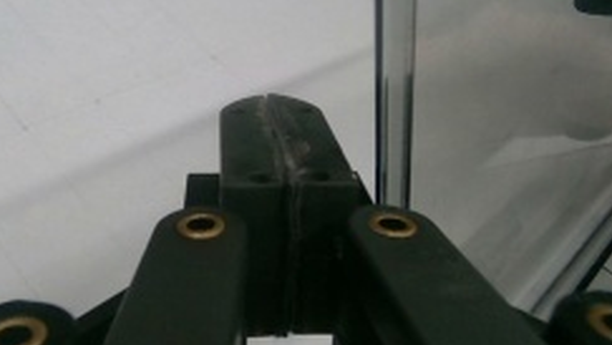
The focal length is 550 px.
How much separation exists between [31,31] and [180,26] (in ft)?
0.217

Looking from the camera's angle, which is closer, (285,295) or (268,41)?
(285,295)

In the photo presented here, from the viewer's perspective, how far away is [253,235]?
0.282ft

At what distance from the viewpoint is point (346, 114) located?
24.8 centimetres

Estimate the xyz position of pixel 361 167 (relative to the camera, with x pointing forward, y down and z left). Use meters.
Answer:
(0.228, -0.002, -0.022)

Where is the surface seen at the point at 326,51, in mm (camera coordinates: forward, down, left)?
(276, -60, -9)

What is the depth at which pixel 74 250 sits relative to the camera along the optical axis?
0.529 ft

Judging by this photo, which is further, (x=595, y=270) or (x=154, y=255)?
(x=595, y=270)

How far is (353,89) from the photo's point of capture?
26.2cm

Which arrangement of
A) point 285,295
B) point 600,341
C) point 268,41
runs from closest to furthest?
point 600,341, point 285,295, point 268,41

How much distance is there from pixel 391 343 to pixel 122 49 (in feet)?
0.657

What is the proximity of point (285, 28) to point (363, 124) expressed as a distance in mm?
69

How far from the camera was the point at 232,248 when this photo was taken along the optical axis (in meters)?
0.073

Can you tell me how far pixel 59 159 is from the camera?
0.181 meters

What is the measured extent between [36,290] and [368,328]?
0.112 m

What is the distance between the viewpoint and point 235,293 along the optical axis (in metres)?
0.065

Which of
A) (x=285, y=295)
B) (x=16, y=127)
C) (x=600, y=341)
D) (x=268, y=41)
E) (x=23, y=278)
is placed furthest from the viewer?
(x=268, y=41)

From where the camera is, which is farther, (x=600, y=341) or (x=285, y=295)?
(x=285, y=295)

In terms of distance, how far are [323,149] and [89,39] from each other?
0.559ft

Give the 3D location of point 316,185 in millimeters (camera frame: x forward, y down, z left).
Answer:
(86, 2, -1)

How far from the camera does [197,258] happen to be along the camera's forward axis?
0.230ft

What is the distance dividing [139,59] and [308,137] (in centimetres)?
15.2

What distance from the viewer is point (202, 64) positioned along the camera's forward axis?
0.240 metres
